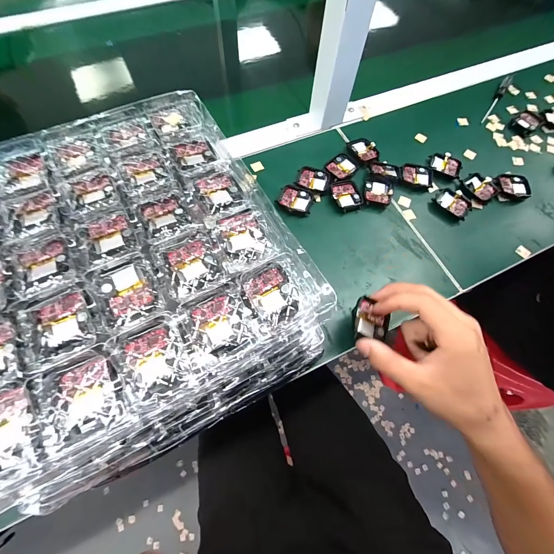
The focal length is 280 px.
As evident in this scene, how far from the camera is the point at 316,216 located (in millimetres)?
365

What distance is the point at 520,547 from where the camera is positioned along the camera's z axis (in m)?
0.264

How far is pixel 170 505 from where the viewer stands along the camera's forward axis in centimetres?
80.9

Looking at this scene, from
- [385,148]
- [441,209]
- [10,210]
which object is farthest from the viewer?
[385,148]

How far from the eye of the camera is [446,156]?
1.317ft

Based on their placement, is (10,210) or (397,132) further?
(397,132)

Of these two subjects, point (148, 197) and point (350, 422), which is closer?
point (148, 197)

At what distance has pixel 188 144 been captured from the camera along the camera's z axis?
275 mm

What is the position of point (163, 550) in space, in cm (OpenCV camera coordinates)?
(-31.2, 75.6, 76.4)

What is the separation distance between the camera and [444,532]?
841 millimetres

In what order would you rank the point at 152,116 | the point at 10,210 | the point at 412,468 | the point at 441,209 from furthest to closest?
the point at 412,468
the point at 441,209
the point at 152,116
the point at 10,210

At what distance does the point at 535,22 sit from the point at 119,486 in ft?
6.106

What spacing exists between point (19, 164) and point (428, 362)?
0.409m

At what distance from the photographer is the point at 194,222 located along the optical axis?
23.5 cm

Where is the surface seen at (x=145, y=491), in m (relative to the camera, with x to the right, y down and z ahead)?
(-0.389, 0.637, 0.822)

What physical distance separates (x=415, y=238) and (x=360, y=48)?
24.3cm

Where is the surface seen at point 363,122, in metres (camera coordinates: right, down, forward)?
(0.137, -0.245, 0.438)

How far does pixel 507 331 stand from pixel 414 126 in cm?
47.7

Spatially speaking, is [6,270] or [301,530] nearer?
[6,270]

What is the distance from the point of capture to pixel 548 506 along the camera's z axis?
0.798 ft

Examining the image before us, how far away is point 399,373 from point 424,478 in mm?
922

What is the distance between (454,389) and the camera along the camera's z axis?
8.80 inches

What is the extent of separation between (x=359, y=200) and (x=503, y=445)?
29.0 centimetres
